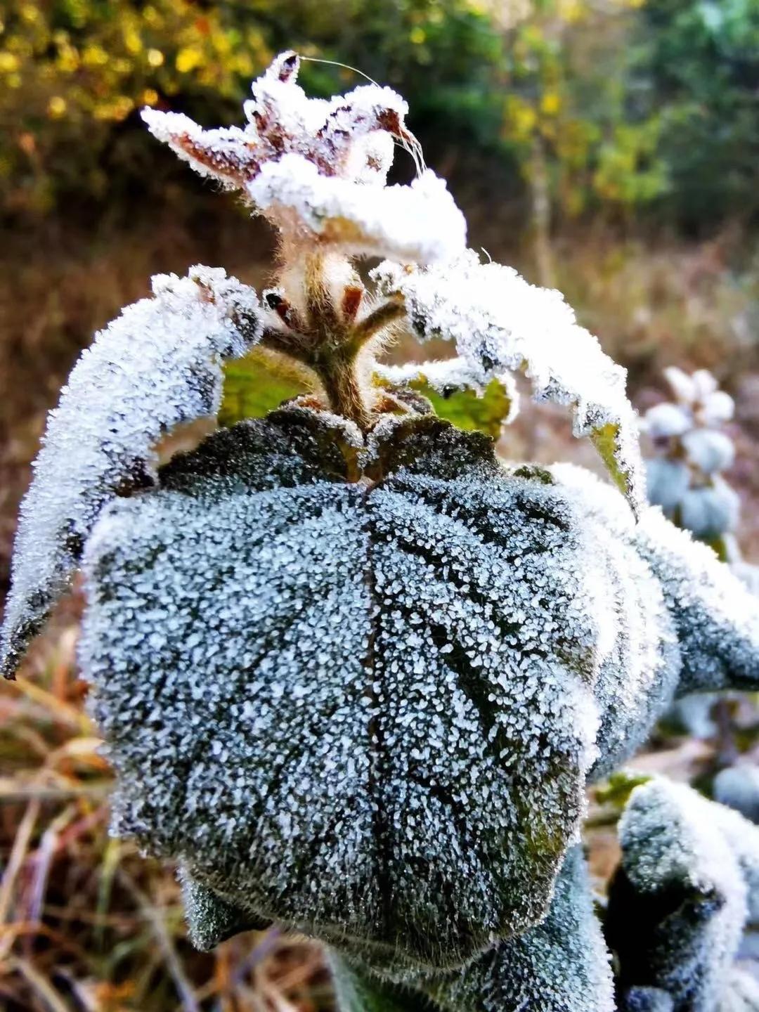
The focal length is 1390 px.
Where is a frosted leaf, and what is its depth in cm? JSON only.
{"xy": [372, 648], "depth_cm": 17.5}
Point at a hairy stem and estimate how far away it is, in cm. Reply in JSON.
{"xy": [343, 388], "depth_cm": 20.1}
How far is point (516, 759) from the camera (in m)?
0.171
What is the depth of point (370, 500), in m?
0.187
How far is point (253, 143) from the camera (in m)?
0.182
